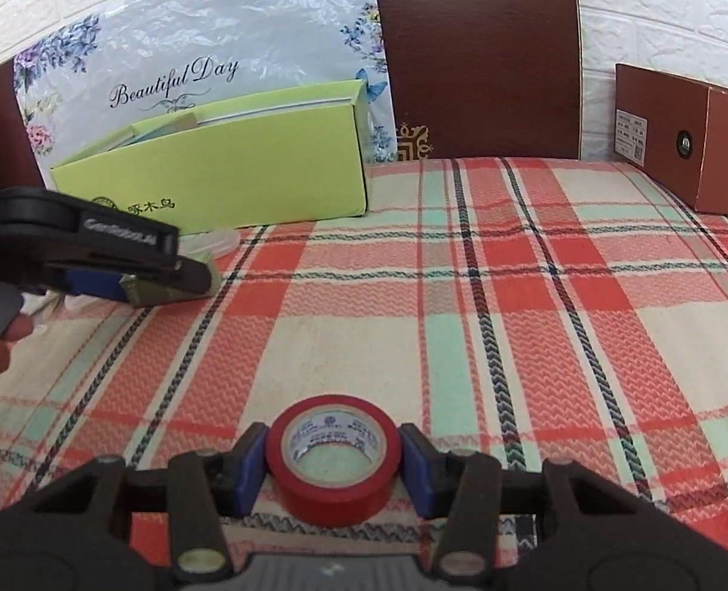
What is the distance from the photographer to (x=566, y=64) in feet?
1.283

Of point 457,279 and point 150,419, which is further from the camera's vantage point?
point 457,279

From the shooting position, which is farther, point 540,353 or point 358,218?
point 358,218

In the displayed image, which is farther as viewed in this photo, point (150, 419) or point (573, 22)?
point (573, 22)

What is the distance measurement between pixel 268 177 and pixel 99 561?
307mm

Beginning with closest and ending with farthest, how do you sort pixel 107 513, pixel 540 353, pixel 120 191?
pixel 107 513, pixel 540 353, pixel 120 191

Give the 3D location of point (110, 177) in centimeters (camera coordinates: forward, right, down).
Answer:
(32.3, -21.1, -10.3)

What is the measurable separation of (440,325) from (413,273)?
5.5cm

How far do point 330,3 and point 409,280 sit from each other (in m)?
0.317

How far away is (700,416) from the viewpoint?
153 mm

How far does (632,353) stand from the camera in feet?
0.633

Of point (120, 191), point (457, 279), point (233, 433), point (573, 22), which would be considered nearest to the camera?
point (233, 433)

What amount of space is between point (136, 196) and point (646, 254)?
15.53 inches

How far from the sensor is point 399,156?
46.8 centimetres

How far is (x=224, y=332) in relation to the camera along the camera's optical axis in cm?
23.5

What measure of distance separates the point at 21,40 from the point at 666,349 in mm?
772

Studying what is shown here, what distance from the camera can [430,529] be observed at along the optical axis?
133mm

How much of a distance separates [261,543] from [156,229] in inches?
5.33

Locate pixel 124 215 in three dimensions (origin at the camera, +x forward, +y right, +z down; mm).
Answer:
(163, -98, -35)

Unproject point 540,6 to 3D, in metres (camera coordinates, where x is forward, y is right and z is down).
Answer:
(0.363, 0.187, -0.300)

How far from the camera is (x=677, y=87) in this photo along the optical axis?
0.934 feet

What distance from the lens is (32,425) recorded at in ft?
0.591

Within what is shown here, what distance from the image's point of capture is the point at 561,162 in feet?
1.329
